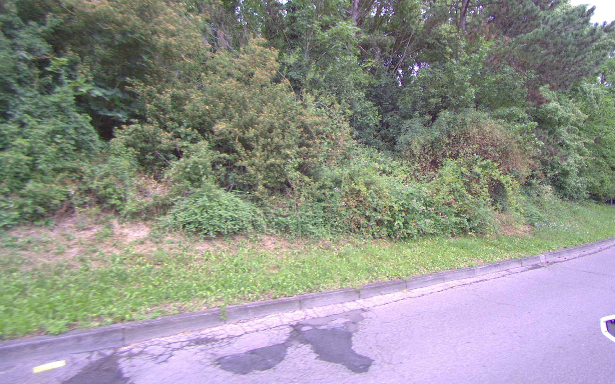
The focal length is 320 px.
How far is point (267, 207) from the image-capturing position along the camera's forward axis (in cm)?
621

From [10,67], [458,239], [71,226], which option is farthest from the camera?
[458,239]

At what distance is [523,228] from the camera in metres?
10.4

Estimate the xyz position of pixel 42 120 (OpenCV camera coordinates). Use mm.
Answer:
(-4155, -1105, 4893)

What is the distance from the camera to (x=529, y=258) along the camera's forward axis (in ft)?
25.4

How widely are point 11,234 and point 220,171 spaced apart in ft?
10.9

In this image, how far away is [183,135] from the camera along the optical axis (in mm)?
5866

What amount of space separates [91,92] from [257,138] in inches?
127

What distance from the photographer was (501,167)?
9.62 meters

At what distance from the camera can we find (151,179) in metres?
6.18

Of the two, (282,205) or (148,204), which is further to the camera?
(282,205)

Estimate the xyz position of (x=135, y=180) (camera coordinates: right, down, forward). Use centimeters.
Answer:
(-323, -26, 584)

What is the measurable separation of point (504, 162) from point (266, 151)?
24.1 feet

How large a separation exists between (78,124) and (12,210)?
1.64 meters

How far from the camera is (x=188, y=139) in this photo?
5.94 m

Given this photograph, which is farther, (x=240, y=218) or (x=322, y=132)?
(x=322, y=132)

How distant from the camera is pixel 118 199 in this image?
520 centimetres

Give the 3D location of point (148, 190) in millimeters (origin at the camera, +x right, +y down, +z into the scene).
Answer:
(-2740, -68, 5349)

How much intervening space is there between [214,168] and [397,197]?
3940mm

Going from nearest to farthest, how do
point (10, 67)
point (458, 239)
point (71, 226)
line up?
point (71, 226) < point (10, 67) < point (458, 239)

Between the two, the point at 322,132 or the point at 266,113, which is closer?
the point at 266,113

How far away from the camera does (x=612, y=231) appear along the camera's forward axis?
1327 cm

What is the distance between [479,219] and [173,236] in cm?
755
